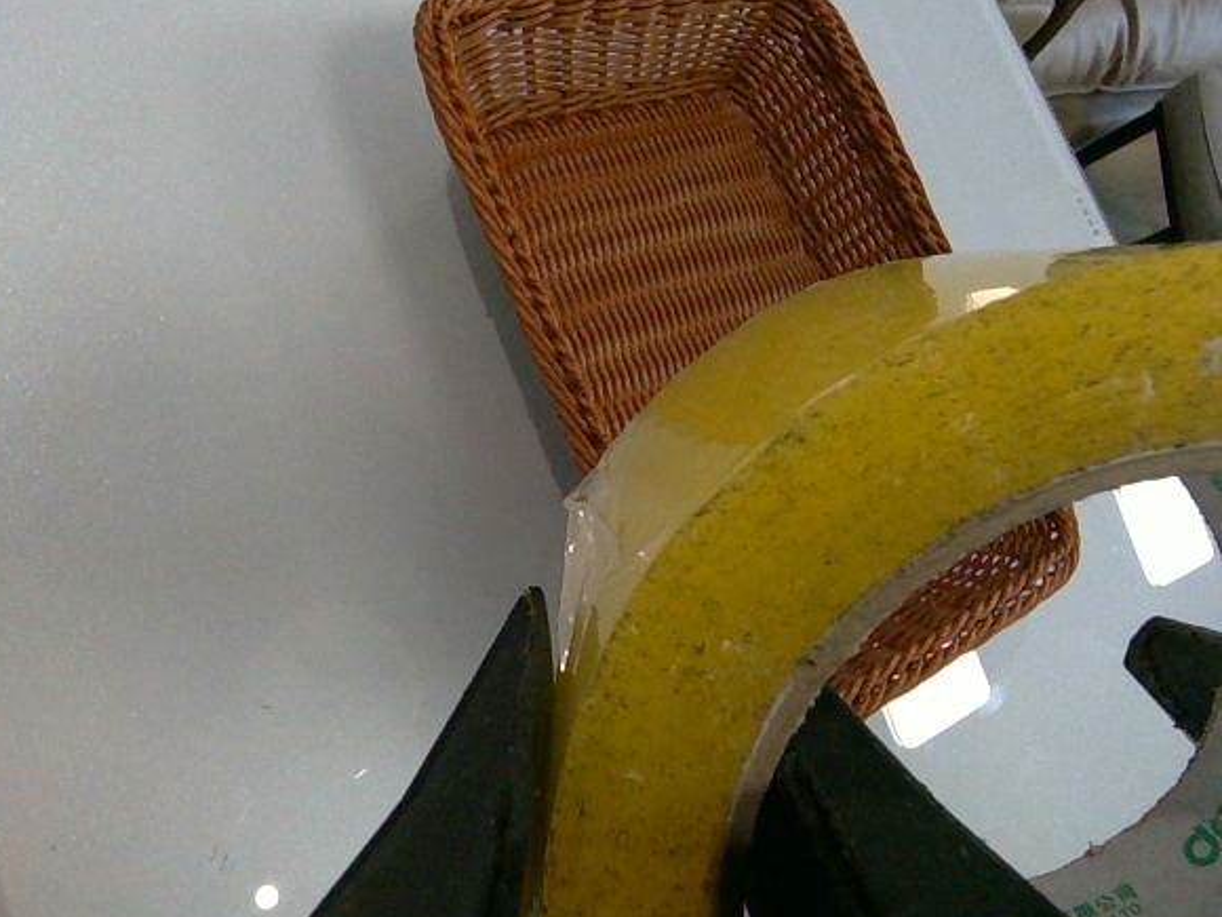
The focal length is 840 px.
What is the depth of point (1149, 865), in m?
0.12
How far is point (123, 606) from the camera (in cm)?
30.4
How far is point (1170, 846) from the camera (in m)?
0.12
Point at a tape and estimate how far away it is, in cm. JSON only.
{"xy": [873, 426], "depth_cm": 6.3}
